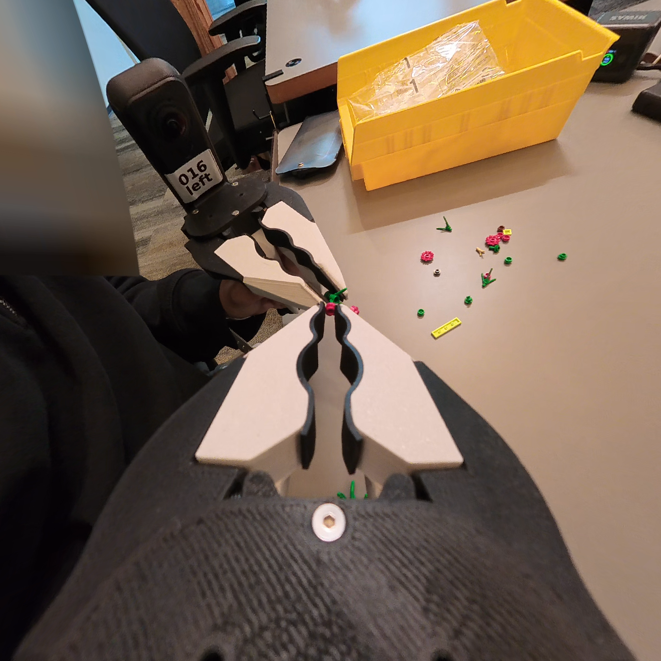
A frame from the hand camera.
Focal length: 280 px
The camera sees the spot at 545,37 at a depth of 37.3 cm.
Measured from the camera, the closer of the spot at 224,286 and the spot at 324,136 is the spot at 224,286.
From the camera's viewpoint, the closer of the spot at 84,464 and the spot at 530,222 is the spot at 84,464.
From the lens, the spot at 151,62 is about 16.1 cm away.
